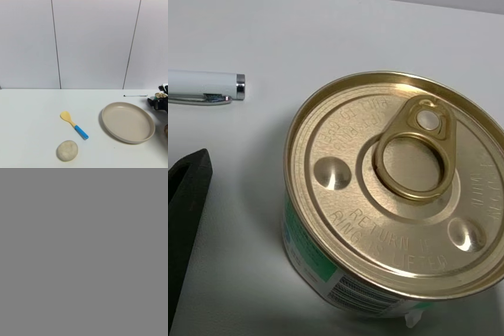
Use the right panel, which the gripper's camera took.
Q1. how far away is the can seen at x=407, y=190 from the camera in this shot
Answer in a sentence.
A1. The can seen at x=407, y=190 lies at roughly 3.6 in from the camera.

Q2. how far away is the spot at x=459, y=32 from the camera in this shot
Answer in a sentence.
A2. The spot at x=459, y=32 lies at roughly 7.5 in from the camera.

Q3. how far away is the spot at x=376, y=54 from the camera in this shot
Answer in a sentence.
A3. The spot at x=376, y=54 lies at roughly 6.7 in from the camera.

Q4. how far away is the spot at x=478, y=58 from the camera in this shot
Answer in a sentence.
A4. The spot at x=478, y=58 lies at roughly 7.3 in from the camera.

